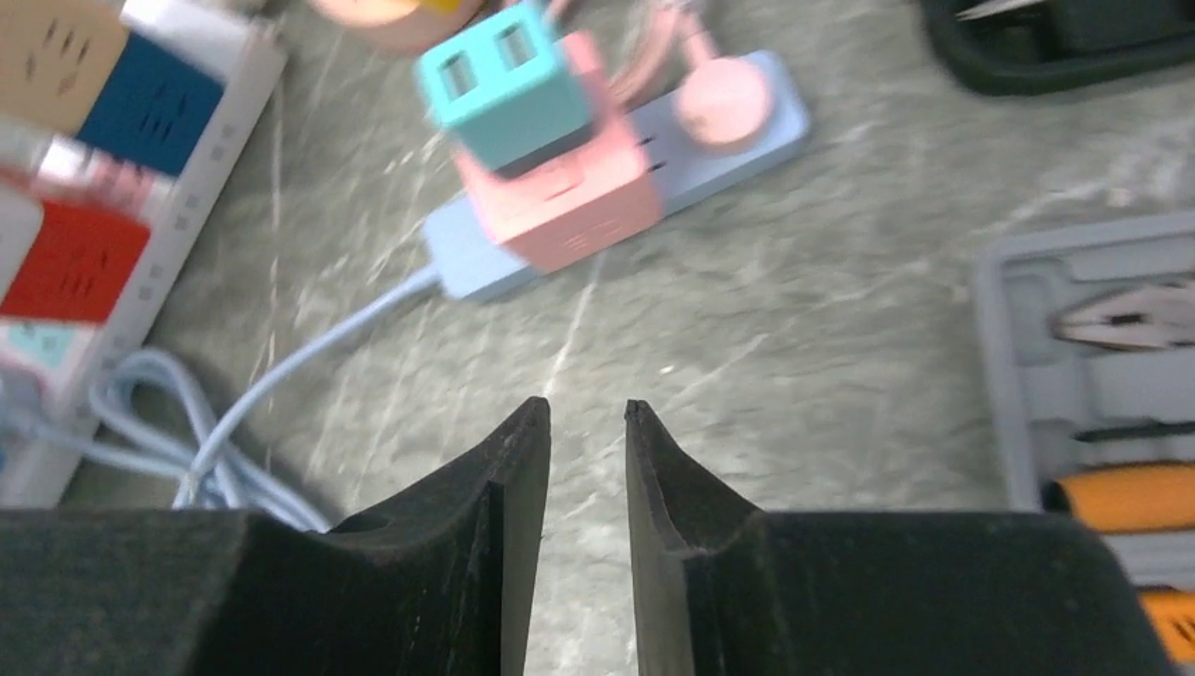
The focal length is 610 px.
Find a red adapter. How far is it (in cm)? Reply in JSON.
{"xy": [72, 252], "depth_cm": 27.6}
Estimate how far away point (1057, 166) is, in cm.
25.6
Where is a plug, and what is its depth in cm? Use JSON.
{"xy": [503, 95], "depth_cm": 16.8}
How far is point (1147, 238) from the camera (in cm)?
23.3
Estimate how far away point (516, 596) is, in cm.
10.2
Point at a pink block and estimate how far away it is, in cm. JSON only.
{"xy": [561, 211], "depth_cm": 20.8}
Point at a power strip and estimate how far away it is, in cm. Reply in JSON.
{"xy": [68, 352], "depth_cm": 31.2}
